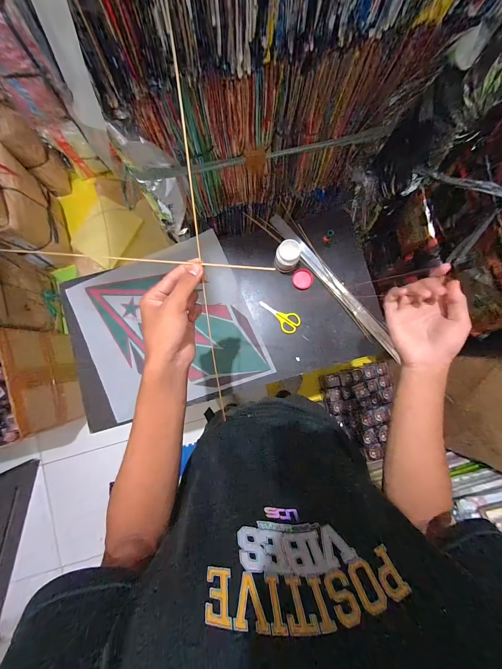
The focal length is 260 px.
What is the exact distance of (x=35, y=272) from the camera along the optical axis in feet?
4.152

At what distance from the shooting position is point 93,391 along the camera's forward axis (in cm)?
65.5

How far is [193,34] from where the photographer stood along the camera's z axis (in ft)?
1.106

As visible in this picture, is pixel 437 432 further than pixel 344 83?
No

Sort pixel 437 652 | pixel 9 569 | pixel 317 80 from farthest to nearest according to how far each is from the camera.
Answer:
pixel 9 569, pixel 317 80, pixel 437 652

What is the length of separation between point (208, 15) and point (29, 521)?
2008 mm

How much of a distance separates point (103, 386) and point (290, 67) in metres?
0.748

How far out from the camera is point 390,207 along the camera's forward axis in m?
0.899

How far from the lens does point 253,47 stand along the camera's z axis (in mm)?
363

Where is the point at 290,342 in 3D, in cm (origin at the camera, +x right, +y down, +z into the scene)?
(10.4, 2.2, 67.1)

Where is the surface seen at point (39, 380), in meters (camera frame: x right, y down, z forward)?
(-0.883, 0.192, 1.073)

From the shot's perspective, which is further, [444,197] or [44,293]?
[44,293]

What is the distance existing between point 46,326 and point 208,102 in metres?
1.334

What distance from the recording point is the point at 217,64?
0.376 meters

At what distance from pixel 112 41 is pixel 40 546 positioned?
76.47 inches

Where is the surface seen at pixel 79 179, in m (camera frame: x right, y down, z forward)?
(-0.978, -0.881, 1.465)

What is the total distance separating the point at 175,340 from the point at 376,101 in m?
0.615

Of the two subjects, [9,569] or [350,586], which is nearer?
[350,586]

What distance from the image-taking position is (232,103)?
44.6cm

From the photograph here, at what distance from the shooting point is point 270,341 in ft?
2.208

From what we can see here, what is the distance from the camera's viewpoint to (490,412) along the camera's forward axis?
75.5 centimetres

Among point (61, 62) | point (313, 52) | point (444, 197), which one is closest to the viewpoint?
point (61, 62)

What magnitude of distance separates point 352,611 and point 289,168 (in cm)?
76.2
